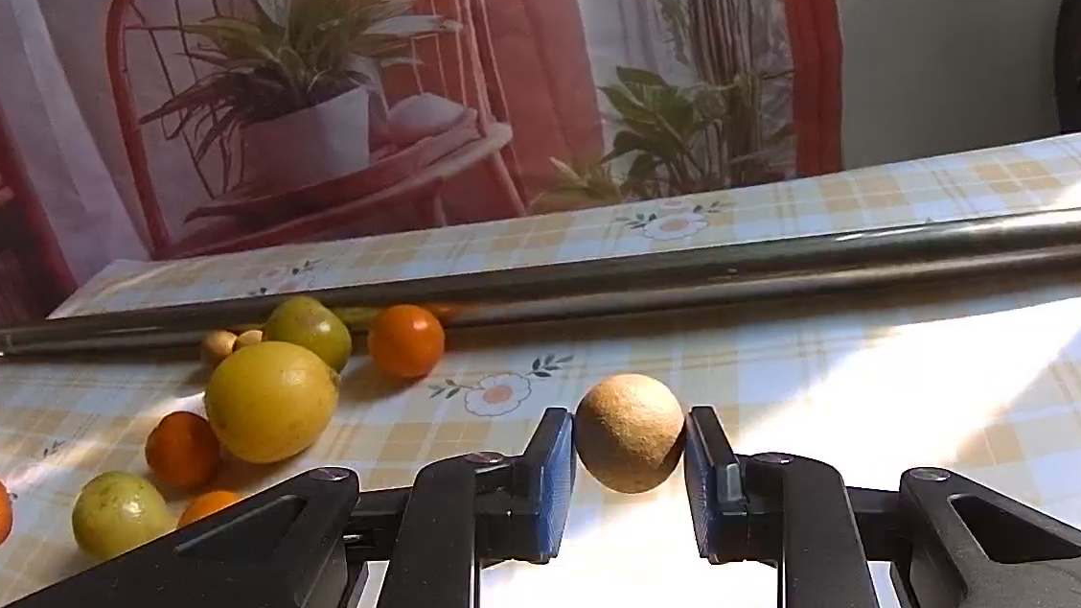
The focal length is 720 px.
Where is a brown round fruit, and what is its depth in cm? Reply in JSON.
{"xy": [630, 432], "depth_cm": 13.1}
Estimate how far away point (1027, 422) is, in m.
0.237
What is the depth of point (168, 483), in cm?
28.7
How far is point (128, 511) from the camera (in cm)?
22.8
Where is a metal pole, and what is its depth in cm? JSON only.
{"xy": [663, 274], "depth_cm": 33.7}
